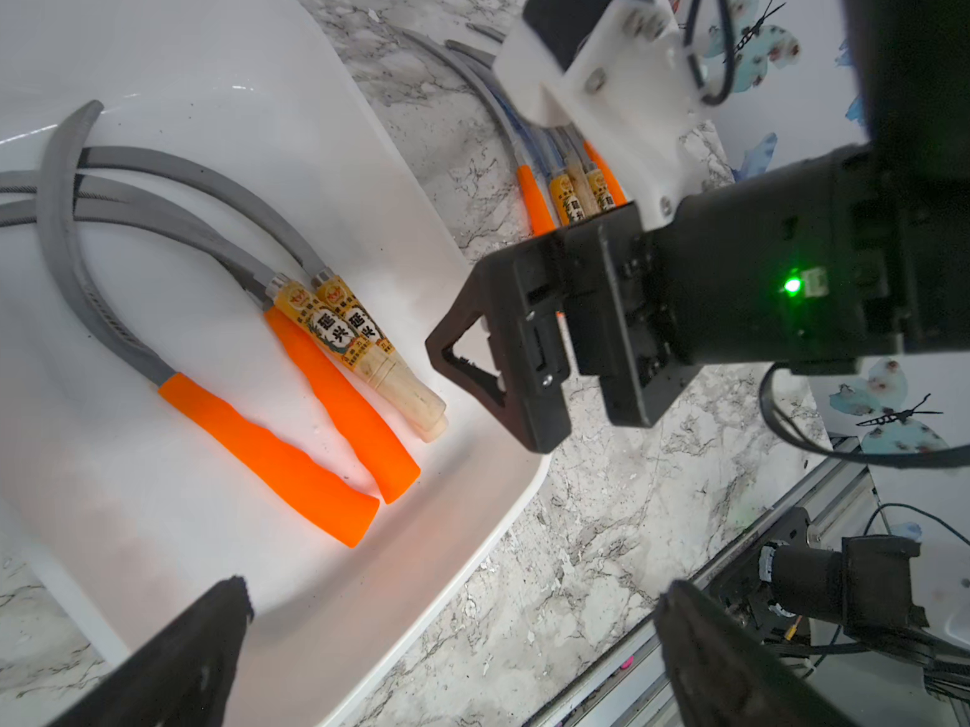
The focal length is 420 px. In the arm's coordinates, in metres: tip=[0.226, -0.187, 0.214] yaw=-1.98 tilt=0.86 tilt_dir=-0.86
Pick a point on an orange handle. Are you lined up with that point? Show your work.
Orange handle: pixel (317, 494)
Where the gripper would land if lowered straight down: (301, 527)
Gap right in the image ≈ 0.005 m
Gap up in the image ≈ 0.019 m
Image right, in the arm's axes = (cos(yaw), sin(yaw)) = (cos(-1.98), sin(-1.98)) = (-0.398, -0.917)
Image up, in the arm's axes = (-sin(yaw), cos(yaw)) = (0.917, -0.398)
Move = gap right × image right + gap up × image up = 0.005 × (-0.398, -0.917) + 0.019 × (0.917, -0.398) = (0.015, -0.012) m
Goal = tip + move = (0.226, -0.187) + (0.015, -0.012) = (0.241, -0.199) m
Distance to move = √(0.015² + (-0.012)²) = 0.019 m
Lined up (within 0.02 m)? 0.019 < 0.02, so yes
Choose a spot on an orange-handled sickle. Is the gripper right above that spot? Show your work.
Orange-handled sickle: pixel (533, 199)
Where the gripper would land if lowered straight down: (301, 527)
Gap right in the image ≈ 0.193 m
Gap up in the image ≈ 0.279 m
Image right, in the arm's axes = (cos(yaw), sin(yaw)) = (cos(-1.98), sin(-1.98)) = (-0.398, -0.917)
Image up, in the arm's axes = (-sin(yaw), cos(yaw)) = (0.917, -0.398)
Move = gap right × image right + gap up × image up = 0.193 × (-0.398, -0.917) + 0.279 × (0.917, -0.398) = (0.179, -0.288) m
Goal = tip + move = (0.226, -0.187) + (0.179, -0.288) = (0.405, -0.475) m
Distance to move = √(0.179² + (-0.288)²) = 0.339 m
Lined up (within 0.02 m)? 0.339 ≥ 0.02, so no
